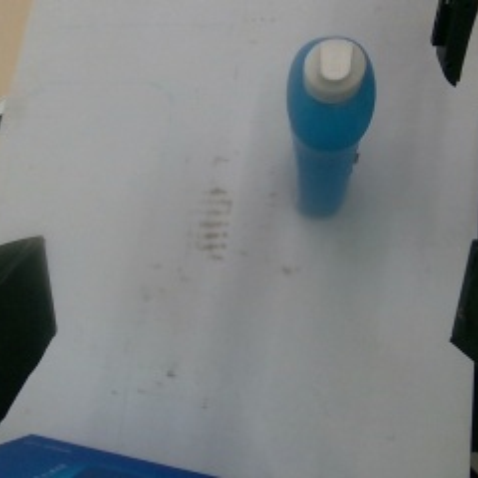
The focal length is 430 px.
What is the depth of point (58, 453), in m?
0.378
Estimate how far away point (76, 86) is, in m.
0.489
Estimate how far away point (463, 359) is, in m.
0.361
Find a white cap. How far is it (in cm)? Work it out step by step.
Location: (337, 64)
Edges: (334, 38), (334, 102)
Span in pixels = 102 - 38 = 64 px
Real span ≈ 3.3 cm
Depth = focal length × real span / span in pixels = 430 × 3.3 / 64 = 22.2 cm
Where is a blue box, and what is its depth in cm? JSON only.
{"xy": [34, 457], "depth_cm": 35.9}
